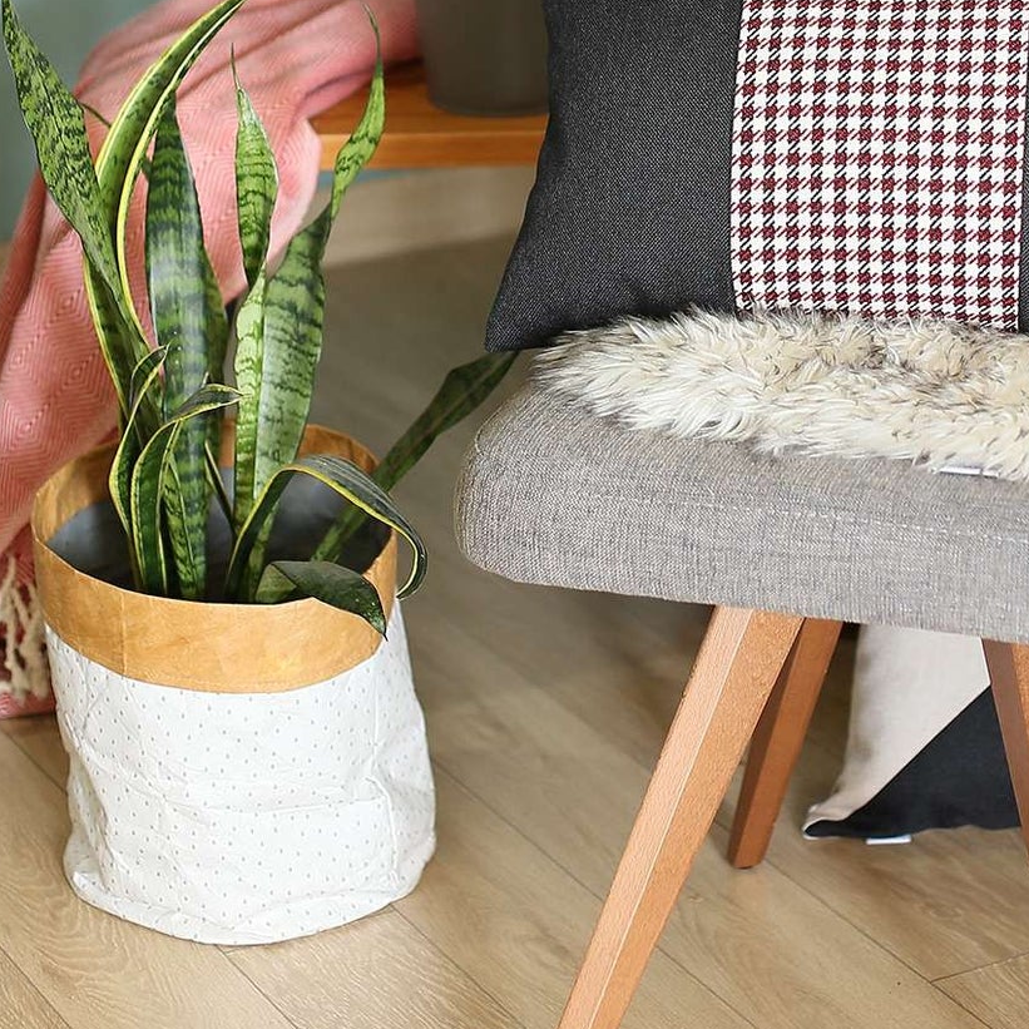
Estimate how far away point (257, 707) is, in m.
1.657
